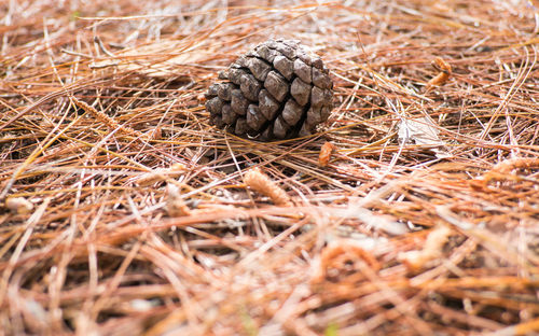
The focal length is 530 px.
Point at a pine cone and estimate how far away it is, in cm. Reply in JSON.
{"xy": [272, 93], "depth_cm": 28.6}
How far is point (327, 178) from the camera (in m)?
0.274
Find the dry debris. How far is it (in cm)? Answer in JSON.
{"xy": [266, 187], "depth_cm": 25.4}
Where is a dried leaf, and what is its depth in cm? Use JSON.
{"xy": [423, 135], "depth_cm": 30.1}
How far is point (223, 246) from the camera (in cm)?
23.7
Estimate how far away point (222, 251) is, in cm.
23.7
